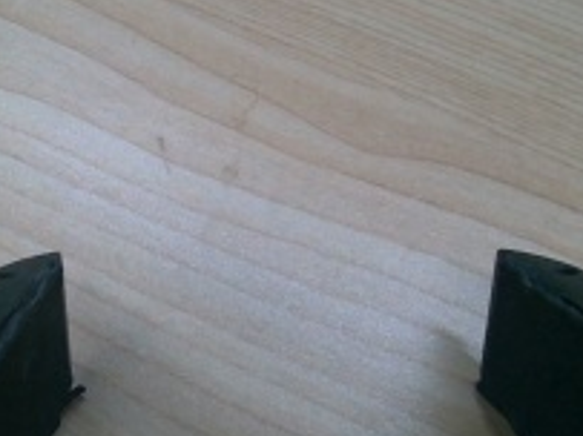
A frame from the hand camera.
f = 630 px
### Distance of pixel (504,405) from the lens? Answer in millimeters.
The depth is 101 millimeters.

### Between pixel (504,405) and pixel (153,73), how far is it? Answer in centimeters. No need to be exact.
10 centimeters

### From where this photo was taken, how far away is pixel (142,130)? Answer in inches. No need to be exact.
I'd say 5 inches.

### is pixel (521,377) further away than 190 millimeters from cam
No

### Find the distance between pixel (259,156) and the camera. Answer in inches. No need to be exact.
About 5 inches from the camera.

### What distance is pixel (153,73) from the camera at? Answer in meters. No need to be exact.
Estimated at 0.14 meters.

